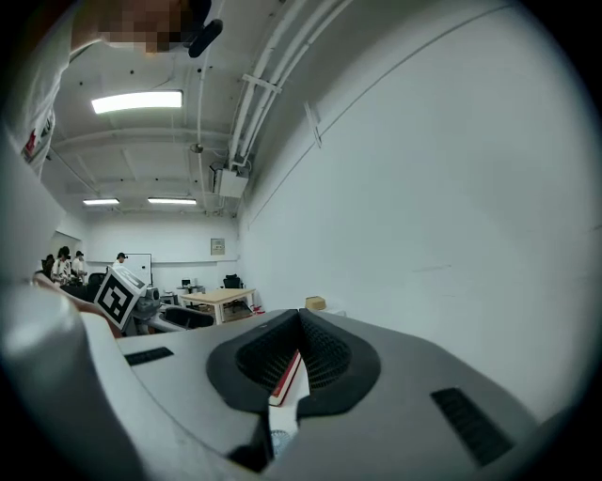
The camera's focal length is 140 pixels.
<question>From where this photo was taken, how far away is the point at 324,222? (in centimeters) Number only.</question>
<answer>107.3</answer>
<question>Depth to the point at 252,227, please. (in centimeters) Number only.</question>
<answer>316.0</answer>
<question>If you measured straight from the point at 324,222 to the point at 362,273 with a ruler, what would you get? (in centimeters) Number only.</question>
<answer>48.0</answer>
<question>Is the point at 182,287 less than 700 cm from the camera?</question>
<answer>Yes</answer>
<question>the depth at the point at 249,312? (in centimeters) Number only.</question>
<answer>345.9</answer>
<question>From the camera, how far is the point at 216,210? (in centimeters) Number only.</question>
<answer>474.2</answer>
